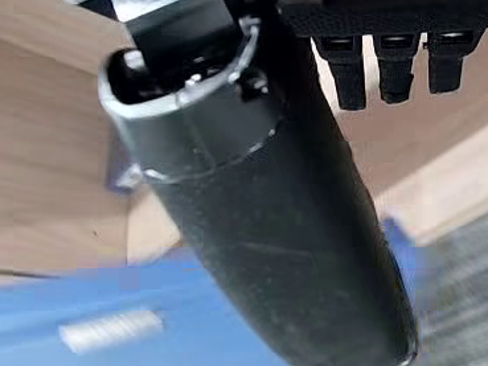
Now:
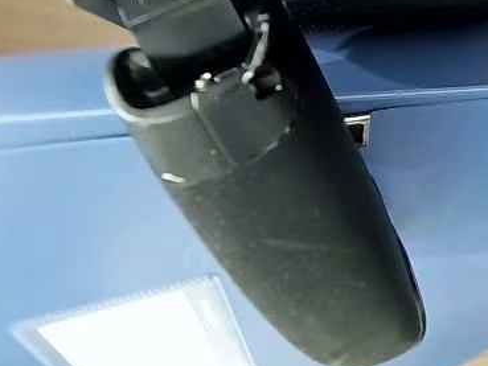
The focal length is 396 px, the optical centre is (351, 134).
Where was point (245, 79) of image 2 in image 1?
moved
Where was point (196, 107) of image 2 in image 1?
moved
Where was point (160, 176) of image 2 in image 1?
on the gripper
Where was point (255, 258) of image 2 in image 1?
on the gripper
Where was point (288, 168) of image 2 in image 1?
on the gripper
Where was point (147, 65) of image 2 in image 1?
on the gripper
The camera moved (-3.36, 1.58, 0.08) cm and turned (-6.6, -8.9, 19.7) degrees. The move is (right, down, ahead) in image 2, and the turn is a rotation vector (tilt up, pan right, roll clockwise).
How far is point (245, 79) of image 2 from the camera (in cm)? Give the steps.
In image 1: it moved, so can't triangulate
Estimated depth ≈ 5.6 cm
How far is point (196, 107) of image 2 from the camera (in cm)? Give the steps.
In image 1: it moved, so can't triangulate
Estimated depth ≈ 5.5 cm
